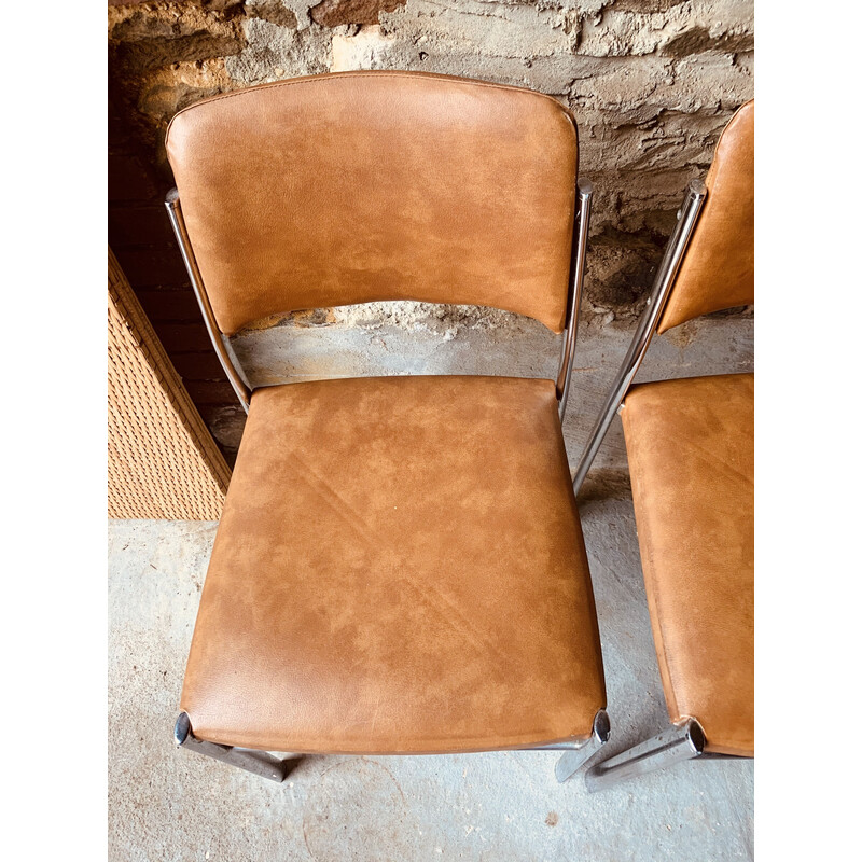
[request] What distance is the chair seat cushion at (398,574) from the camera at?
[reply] 1.011 metres
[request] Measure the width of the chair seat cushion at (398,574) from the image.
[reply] 0.427 metres
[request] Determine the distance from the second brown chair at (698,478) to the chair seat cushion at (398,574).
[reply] 0.335 metres
